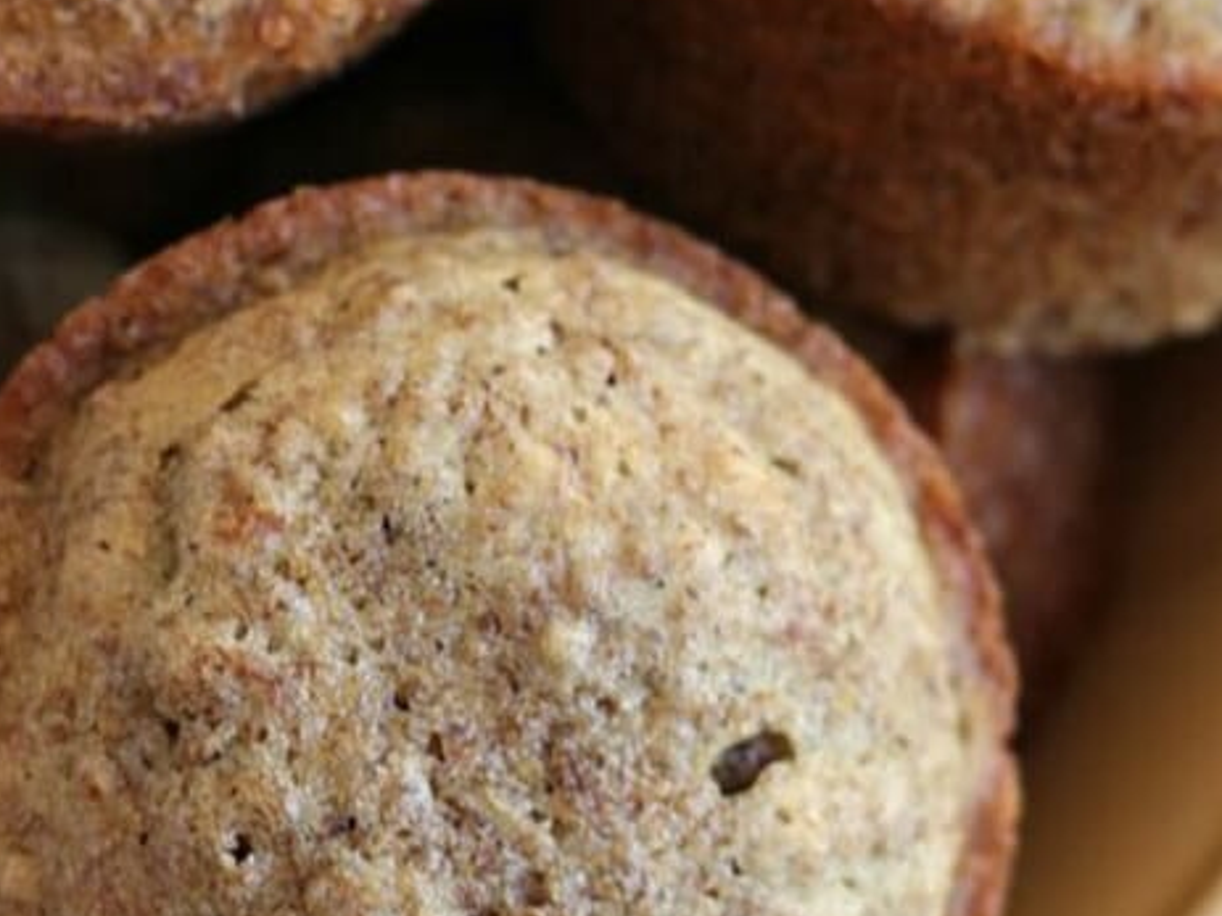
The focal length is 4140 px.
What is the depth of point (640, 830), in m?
0.218
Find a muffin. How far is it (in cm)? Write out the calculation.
Location: (1025, 484)
Endpoints: (983, 352), (1051, 700)
Size in the image = √((1051 − 983)² + (700 − 352)²) = 355 px
Physical size ≈ 2.4 cm
Distance = focal length × physical size / size in the image = 4140 × 2.4 / 355 = 28.0 cm
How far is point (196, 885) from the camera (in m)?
0.216
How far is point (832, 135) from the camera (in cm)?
25.5
